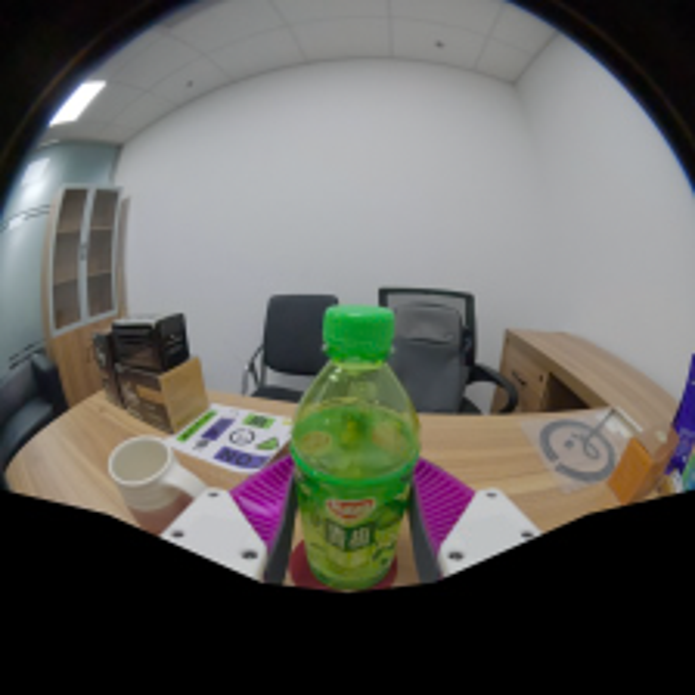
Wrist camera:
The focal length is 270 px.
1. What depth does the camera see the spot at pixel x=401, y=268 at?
approximately 141.9 cm
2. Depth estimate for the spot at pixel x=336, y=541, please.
approximately 10.4 cm
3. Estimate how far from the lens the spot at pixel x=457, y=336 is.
approximately 93.8 cm
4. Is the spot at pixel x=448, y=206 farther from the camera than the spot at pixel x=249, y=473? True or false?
true
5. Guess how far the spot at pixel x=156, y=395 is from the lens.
approximately 30.6 cm
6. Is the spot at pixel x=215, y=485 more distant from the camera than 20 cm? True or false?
true
